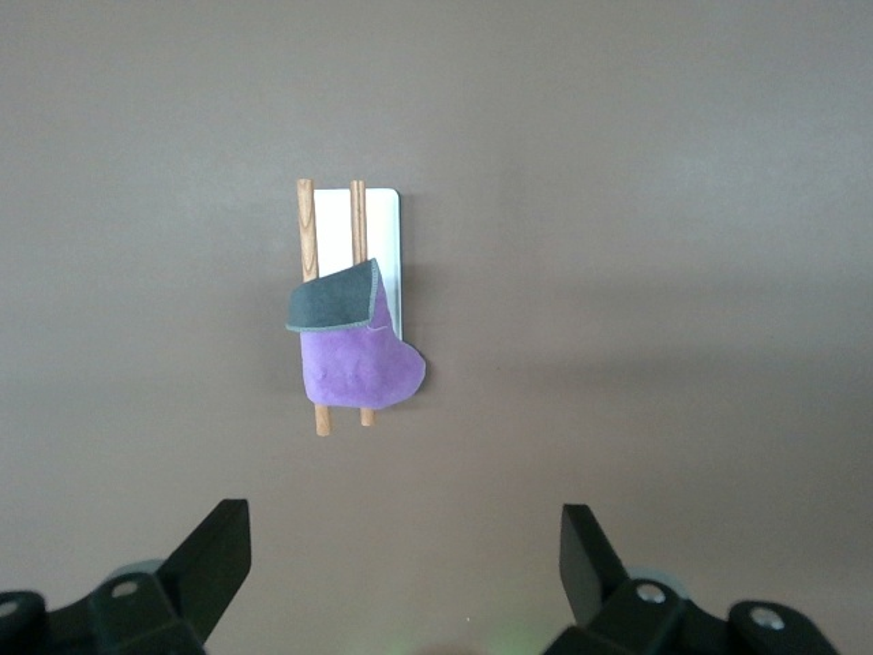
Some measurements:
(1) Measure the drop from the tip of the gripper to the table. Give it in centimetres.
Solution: I'd estimate 45.2 cm.
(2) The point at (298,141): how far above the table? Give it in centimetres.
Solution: It's 0.0 cm up.
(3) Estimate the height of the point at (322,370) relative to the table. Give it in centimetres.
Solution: It's 12.5 cm up.
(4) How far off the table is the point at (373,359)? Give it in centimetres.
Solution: It's 10.5 cm up.
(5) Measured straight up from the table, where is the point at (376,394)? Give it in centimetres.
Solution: Its height is 10.5 cm.
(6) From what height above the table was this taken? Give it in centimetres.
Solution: The camera is at 60.2 cm.
